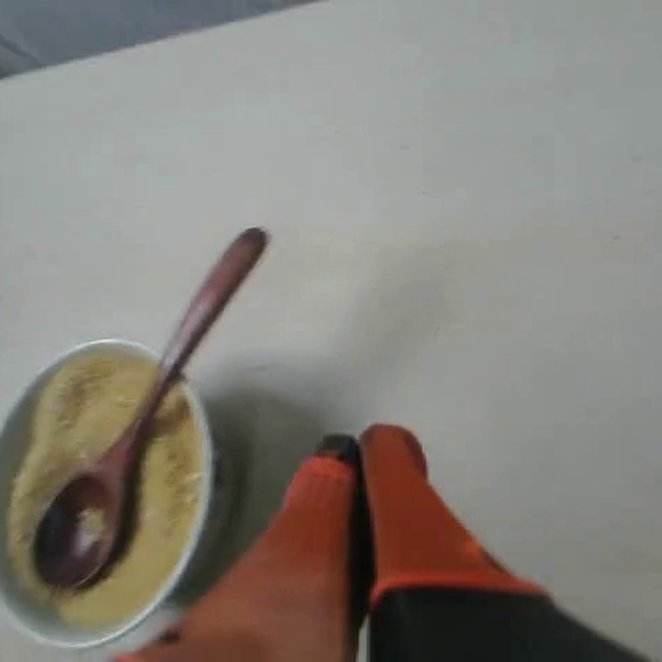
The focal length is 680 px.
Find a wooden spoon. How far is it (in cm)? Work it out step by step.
Location: (87, 517)
Opposite edges: (49, 584), (257, 229)
Apparent size = √((257 - 49)² + (584 - 229)²) = 411 px
Actual size ≈ 17.1 cm
Depth = focal length × actual size / apparent size = 680 × 17.1 / 411 = 28.3 cm
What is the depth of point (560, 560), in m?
0.245
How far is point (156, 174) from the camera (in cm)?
40.0
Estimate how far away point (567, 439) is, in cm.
25.7
